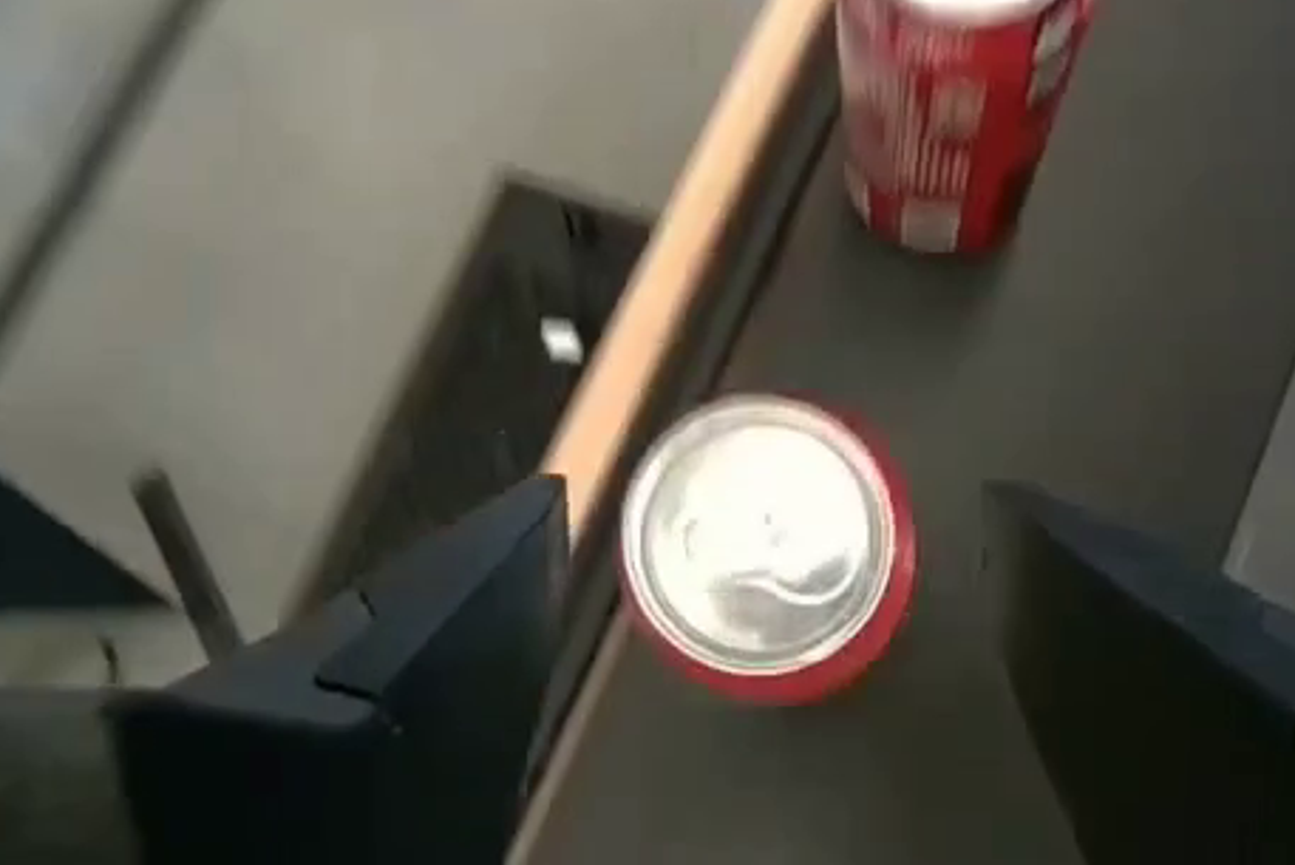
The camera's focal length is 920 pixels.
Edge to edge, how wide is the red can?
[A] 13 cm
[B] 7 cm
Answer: B
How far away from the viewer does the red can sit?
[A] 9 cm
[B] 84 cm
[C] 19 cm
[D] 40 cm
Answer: C
